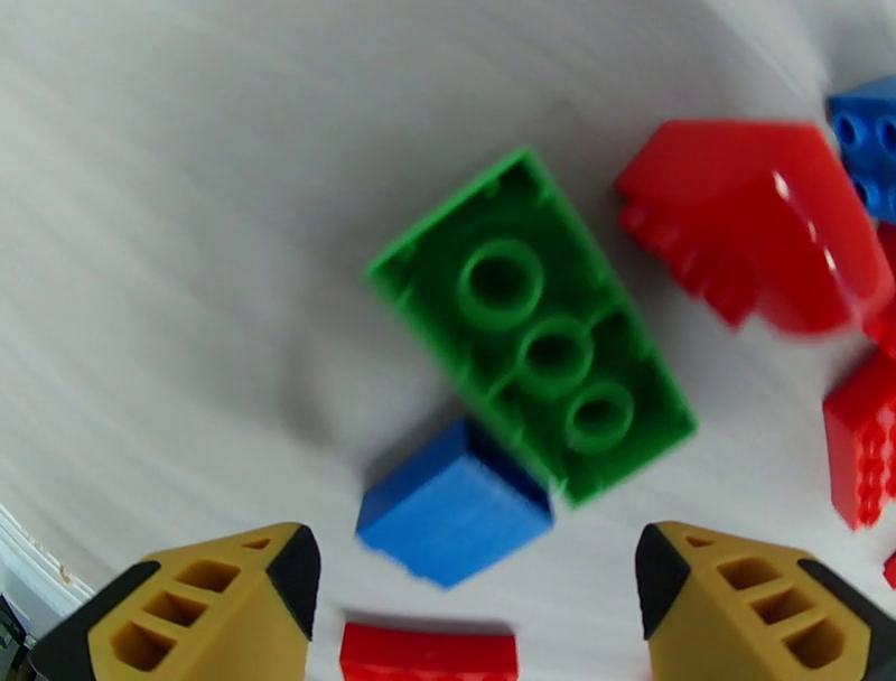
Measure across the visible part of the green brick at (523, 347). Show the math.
True size ~ 3.2 cm
Edge pixels: (461, 392), (618, 281)
Size in pixels = sqrt((618 - 461)**2 + (392 - 281)**2) = 192 px
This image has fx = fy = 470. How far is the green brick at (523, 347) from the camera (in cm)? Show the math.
Distance = focal length * true size / size in pixels = 470 * 3.2 / 192 = 7.8 cm
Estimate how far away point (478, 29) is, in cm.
7.7
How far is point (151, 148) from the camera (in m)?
0.08
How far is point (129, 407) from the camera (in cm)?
10.7
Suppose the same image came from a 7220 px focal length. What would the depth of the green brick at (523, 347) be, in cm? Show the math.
Distance = focal length * true size / size in pixels = 7220 * 3.2 / 192 = 120.3 cm
